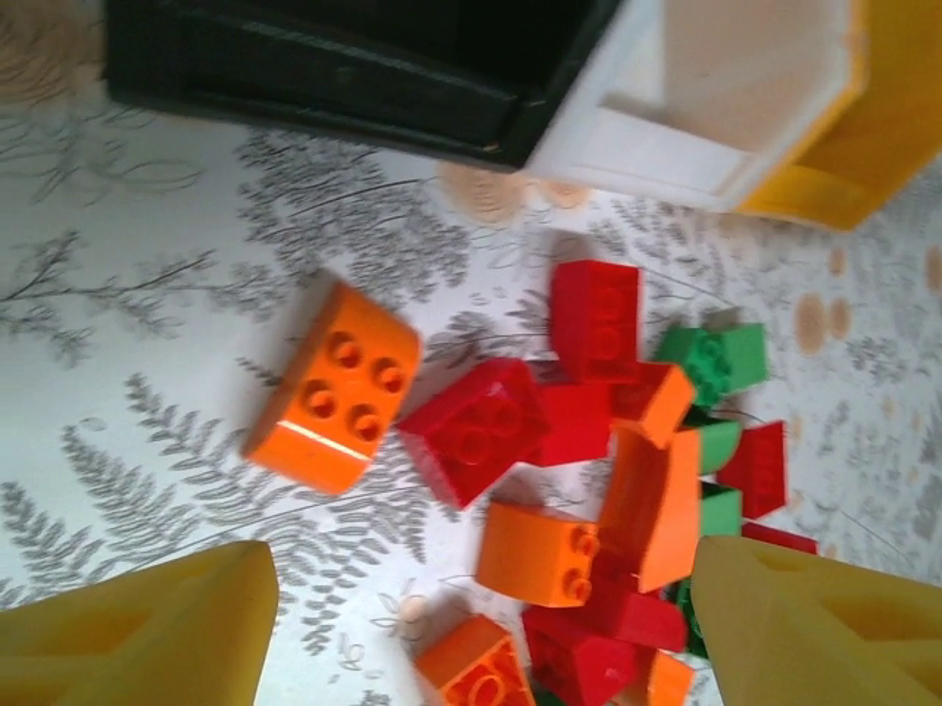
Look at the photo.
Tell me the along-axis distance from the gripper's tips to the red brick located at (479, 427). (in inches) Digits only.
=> 3.8
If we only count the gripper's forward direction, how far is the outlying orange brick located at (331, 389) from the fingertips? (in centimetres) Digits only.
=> 7.7
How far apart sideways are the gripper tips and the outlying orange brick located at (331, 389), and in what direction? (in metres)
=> 0.044 to the left
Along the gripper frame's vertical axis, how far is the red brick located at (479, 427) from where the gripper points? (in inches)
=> 1.5 down
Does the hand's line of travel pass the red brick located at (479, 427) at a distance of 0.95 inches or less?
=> No
